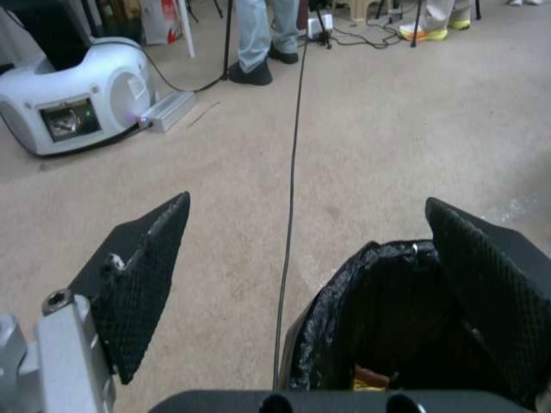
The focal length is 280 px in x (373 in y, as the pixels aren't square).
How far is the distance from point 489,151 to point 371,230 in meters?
0.475

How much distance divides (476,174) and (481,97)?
17.53 inches

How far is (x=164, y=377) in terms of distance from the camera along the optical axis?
49.5 cm

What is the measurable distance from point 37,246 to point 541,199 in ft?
4.294

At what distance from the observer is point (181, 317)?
22.31 inches

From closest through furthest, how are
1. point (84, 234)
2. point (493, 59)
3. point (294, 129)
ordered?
point (84, 234)
point (294, 129)
point (493, 59)

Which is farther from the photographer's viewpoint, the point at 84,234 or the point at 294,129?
the point at 294,129

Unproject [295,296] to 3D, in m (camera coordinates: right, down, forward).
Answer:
(0.045, 0.133, 0.570)

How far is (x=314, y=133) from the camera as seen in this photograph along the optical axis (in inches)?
38.59

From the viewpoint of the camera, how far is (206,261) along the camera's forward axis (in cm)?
65.6

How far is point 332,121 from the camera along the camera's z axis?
1.023 m

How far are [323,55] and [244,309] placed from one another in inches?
49.85

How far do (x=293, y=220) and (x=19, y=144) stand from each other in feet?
4.072

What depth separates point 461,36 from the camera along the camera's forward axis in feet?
4.970

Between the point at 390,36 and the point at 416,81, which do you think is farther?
the point at 390,36

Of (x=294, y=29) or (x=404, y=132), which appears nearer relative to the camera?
(x=404, y=132)

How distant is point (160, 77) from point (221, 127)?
0.683 metres

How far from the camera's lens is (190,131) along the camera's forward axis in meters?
1.088

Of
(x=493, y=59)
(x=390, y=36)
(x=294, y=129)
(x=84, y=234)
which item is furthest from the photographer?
(x=390, y=36)

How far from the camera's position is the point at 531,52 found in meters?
1.281

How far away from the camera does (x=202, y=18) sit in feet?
8.078

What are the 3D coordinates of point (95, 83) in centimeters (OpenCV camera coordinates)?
(-62.1, -33.2, 97.4)

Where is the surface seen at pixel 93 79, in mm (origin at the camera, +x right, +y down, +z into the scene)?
(-626, -342, 972)
